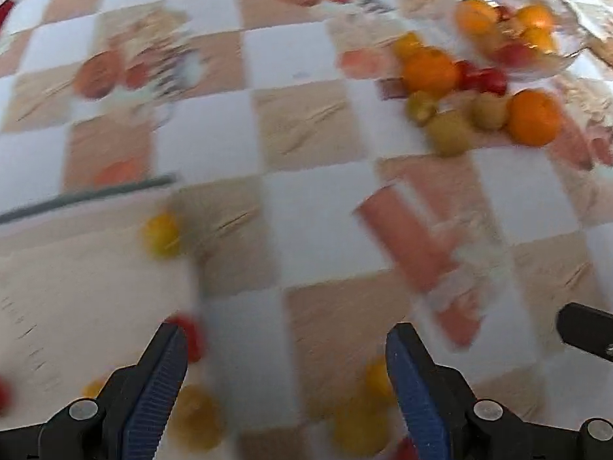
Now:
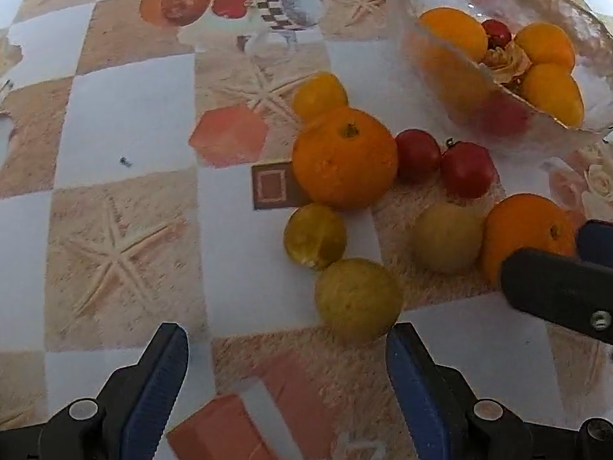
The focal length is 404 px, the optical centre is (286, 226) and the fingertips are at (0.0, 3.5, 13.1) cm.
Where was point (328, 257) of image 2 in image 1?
[431, 114]
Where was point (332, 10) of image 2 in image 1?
[401, 1]
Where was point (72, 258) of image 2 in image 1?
[275, 122]
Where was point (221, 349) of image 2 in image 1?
[381, 163]
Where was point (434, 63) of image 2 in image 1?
[470, 30]
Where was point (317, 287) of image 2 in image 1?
[428, 134]
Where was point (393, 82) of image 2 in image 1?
[446, 42]
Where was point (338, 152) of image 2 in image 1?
[431, 66]
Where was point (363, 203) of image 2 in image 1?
[441, 94]
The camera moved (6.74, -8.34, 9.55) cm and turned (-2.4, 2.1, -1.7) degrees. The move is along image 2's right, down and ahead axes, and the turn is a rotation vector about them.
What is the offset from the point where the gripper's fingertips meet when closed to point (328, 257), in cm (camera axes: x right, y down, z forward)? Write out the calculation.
In image 1: (431, 114)
Lens distortion: too large to triangulate
Depth ≈ 12.7 cm
Right of the camera = (x - centre x) * depth / focal length = (328 - 286) * 12.7 / 404 = 1.3 cm
Down from the camera = (y - centre y) * depth / focal length = (257 - 226) * 12.7 / 404 = 1.0 cm
From the fingertips = (right, down, depth) - fingertips = (1.3, 1.0, 12.7) - (0.0, 3.5, 13.1) = (1.3, -2.5, -0.4) cm
Between the fingers? no
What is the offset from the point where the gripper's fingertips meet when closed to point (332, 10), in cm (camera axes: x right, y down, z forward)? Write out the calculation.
In image 1: (401, 1)
Lens distortion: too large to triangulate
Depth ≈ 19.4 cm
Right of the camera ≈ 2.5 cm
Down from the camera ≈ -11.6 cm
From the fingertips = (right, down, depth) - fingertips = (2.5, -11.6, 19.4) - (0.0, 3.5, 13.1) = (2.5, -15.1, 6.3) cm
Between the fingers? no
